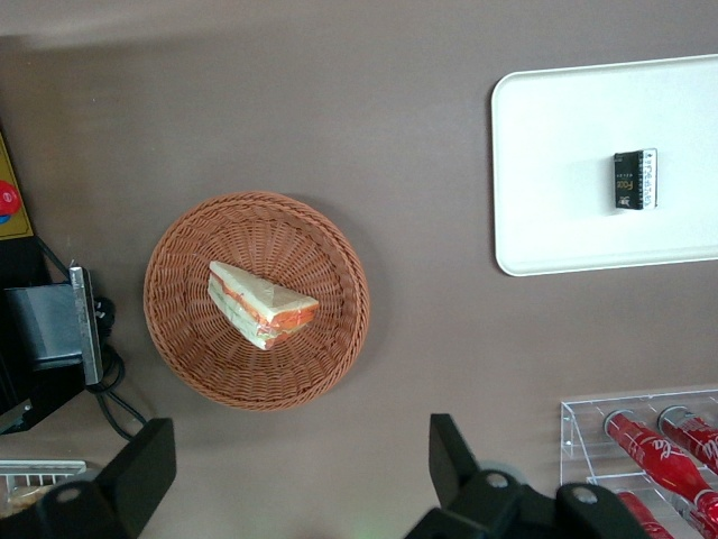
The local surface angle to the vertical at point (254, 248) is 88°.
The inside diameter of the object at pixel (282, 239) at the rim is 27.5cm.
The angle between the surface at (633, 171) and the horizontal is 85°.
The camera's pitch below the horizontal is 79°.
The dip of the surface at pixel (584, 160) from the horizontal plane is 0°.
